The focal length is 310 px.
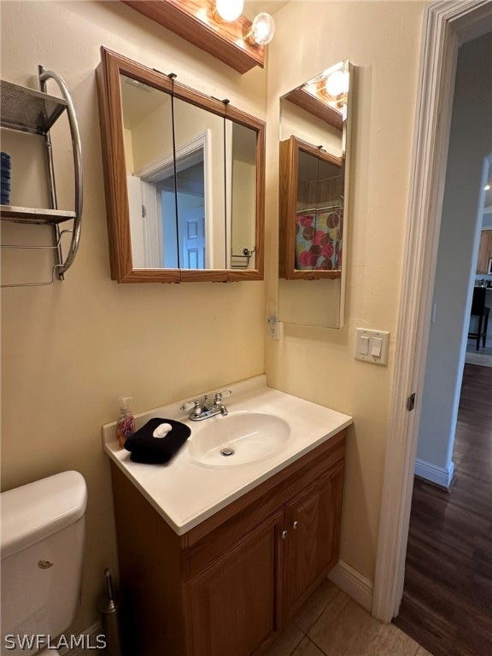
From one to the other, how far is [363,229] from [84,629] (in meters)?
1.80

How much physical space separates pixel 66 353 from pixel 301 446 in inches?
33.2

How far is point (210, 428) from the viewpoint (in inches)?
48.5

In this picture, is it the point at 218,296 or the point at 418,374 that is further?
the point at 218,296

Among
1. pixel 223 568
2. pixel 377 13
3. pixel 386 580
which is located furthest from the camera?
pixel 386 580

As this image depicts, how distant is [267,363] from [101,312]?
0.87 metres

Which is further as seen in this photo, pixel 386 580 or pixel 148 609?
pixel 386 580

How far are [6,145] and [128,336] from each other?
64 cm

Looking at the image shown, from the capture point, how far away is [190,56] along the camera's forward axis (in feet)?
3.76

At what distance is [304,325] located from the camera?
1.40 m

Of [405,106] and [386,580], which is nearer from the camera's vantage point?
[405,106]

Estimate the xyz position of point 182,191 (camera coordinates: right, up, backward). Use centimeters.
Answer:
(-24, 51, -114)

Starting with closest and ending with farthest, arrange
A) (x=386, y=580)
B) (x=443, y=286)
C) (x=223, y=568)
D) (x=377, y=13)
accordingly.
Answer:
(x=223, y=568) < (x=377, y=13) < (x=386, y=580) < (x=443, y=286)

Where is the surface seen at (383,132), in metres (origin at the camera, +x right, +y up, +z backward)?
(0.48, 0.68, -1.08)

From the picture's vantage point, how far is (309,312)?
54.0 inches

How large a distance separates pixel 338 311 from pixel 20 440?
118cm

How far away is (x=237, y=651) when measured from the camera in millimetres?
976

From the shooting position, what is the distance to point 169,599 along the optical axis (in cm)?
87

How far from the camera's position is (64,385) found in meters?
0.99

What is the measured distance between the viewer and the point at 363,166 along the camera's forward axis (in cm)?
114

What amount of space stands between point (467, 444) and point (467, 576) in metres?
1.29

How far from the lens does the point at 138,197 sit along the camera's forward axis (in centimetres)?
103

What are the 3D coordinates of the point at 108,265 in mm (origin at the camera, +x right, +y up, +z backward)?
(-464, 212, -1041)
